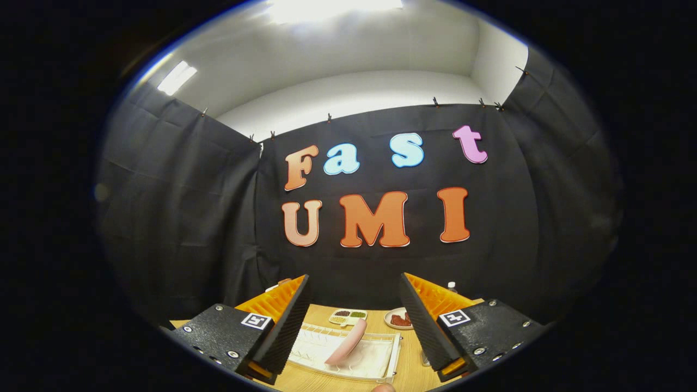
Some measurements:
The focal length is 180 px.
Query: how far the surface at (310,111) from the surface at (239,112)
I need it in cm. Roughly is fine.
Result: 152
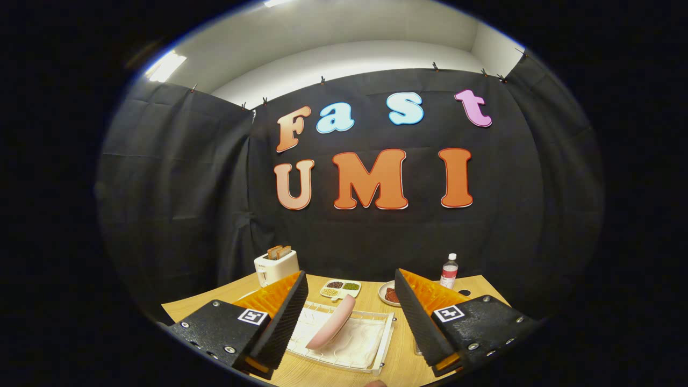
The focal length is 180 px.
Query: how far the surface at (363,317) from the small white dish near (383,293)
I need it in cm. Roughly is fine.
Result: 18
